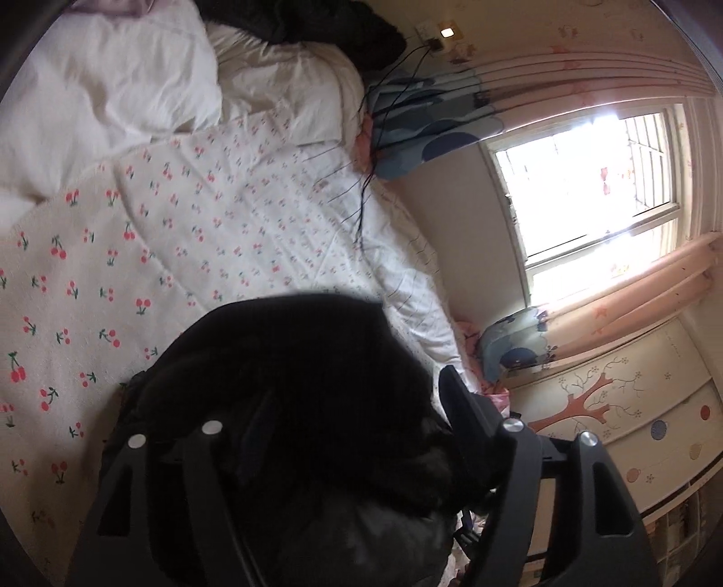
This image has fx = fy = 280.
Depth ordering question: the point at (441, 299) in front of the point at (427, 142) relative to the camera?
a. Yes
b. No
b.

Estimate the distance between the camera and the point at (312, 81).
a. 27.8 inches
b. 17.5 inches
b.

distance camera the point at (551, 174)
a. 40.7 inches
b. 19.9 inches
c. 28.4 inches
a.

